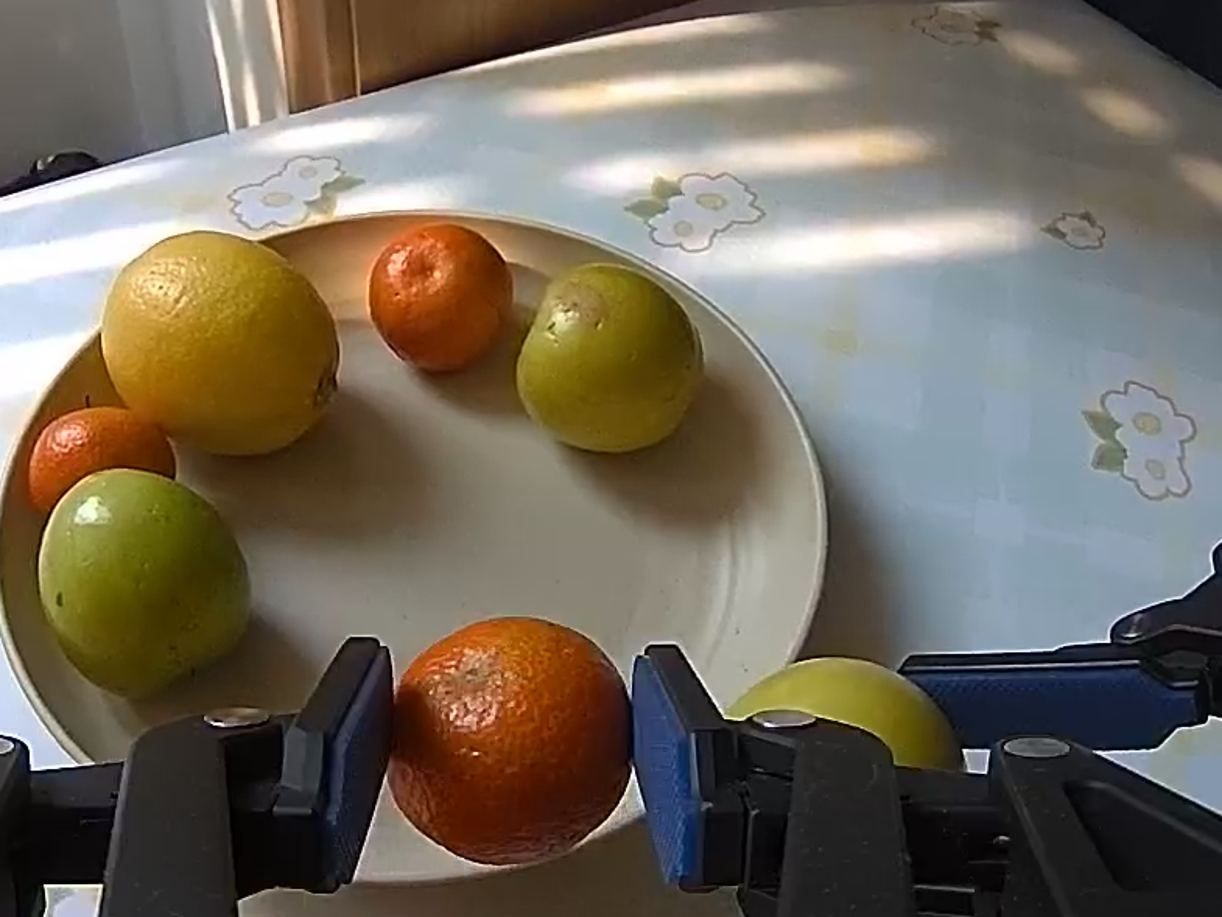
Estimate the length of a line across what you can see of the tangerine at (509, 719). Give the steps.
Real size ≈ 3.5 cm
Opposite edges: (509, 618), (509, 863)
Apparent size = 863 - 618 = 245 px
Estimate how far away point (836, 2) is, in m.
0.50
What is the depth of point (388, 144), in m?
0.41
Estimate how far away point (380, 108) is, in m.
0.43
